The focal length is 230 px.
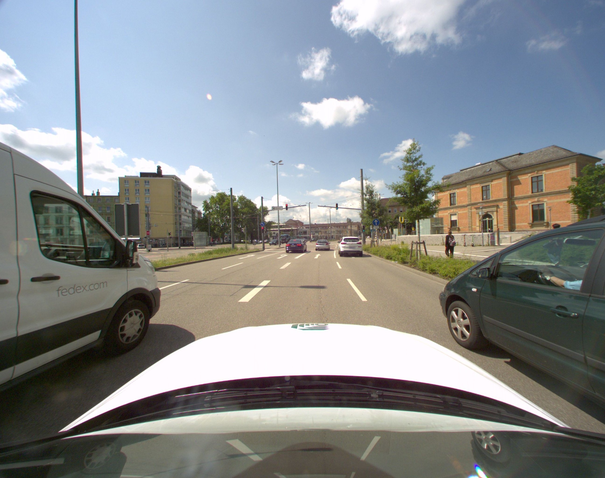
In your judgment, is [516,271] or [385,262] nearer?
[516,271]

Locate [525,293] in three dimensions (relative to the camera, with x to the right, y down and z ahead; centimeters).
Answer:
(215, 54, 222)

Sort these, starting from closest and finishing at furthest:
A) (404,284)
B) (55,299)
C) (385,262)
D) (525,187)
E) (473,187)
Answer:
(55,299) → (404,284) → (385,262) → (525,187) → (473,187)

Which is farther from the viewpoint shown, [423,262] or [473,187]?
[473,187]

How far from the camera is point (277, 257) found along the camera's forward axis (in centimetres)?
1870

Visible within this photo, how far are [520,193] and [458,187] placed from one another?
9.72m

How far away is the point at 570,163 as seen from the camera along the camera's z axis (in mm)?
29763

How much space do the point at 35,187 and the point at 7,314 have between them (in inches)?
43.6

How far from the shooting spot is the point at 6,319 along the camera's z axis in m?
1.82

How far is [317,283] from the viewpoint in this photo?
7.84 metres

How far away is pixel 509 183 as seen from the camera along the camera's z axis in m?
35.4

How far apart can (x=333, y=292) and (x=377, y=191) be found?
1860 centimetres

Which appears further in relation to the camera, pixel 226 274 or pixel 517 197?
pixel 517 197

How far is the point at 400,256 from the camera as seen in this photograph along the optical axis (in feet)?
40.5

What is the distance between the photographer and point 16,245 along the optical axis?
1853mm

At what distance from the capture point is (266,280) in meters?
8.35

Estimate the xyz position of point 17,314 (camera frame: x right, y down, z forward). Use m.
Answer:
(-2.43, 0.64, 1.90)

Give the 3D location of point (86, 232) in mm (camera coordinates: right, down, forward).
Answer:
(-2449, -60, 2511)

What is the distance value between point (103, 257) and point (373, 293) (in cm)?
583

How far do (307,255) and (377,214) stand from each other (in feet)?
26.3

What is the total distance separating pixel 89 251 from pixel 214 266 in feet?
34.2

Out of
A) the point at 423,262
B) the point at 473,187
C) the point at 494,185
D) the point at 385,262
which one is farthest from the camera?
the point at 473,187

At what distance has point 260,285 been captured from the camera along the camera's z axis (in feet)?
24.8
